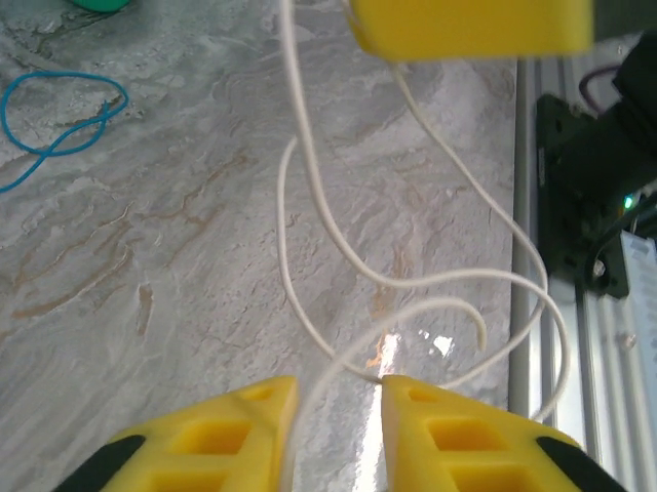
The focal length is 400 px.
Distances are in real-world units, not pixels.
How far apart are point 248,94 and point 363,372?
18.9cm

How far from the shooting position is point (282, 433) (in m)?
0.074

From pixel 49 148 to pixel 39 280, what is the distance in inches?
2.81

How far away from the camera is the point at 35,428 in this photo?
0.152 metres

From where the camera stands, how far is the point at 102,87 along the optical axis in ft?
0.757

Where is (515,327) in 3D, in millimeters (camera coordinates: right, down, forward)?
(113, 50, 249)

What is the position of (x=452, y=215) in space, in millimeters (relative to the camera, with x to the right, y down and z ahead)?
(81, -21, 274)

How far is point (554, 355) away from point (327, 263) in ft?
0.496

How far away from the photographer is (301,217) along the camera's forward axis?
0.234m

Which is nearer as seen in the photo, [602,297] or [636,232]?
[602,297]

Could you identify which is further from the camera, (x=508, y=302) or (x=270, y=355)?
(x=508, y=302)

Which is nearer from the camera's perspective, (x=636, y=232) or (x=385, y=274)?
(x=385, y=274)

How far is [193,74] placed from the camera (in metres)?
0.258

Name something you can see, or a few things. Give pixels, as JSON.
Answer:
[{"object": "white cable", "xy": [447, 275]}]

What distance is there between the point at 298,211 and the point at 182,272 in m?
0.074

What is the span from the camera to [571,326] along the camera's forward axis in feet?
0.862

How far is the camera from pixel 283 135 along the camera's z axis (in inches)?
10.19

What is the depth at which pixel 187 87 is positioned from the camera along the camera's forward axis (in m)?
0.251
